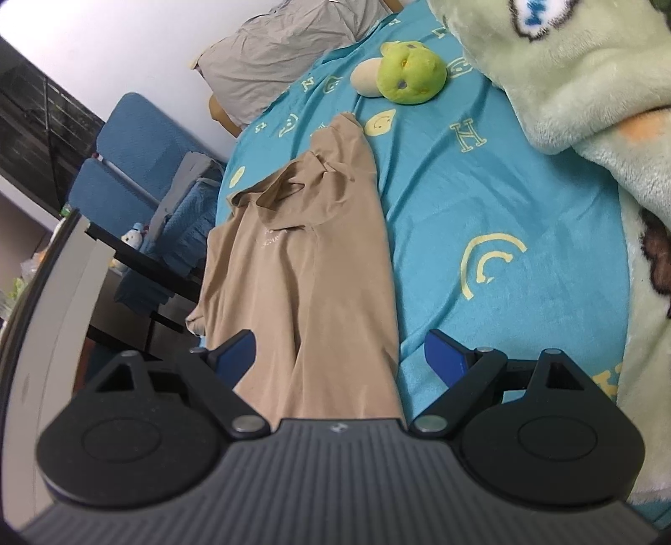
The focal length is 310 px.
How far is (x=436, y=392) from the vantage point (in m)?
0.221

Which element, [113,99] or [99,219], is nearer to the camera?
[113,99]

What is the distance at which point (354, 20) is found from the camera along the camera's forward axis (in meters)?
0.785

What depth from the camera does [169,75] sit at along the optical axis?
996mm

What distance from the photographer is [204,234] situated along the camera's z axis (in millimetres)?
1126

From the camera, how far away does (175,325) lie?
146.4 cm

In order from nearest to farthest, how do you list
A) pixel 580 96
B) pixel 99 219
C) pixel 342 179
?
pixel 580 96, pixel 342 179, pixel 99 219

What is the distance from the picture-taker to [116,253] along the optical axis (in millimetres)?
770

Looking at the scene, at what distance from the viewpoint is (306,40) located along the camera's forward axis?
32.41 inches

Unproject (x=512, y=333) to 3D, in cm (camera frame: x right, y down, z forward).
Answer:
(13.3, 5.6, 21.2)

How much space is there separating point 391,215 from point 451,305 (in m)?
0.134

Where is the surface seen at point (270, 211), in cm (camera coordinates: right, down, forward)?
(-11.3, -7.8, 48.6)

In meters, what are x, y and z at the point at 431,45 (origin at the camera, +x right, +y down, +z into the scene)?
(0.195, -0.465, 0.537)

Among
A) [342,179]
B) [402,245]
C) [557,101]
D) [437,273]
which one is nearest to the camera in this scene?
[557,101]

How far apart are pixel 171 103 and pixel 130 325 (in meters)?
1.299

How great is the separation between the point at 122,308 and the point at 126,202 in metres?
0.705

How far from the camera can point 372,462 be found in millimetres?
47

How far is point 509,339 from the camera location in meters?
0.211

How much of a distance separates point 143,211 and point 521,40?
1.654 m

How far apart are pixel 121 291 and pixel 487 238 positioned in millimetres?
1497

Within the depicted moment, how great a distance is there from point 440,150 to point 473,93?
12.4 cm

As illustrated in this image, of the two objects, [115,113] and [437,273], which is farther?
[115,113]

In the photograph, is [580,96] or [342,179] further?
[342,179]
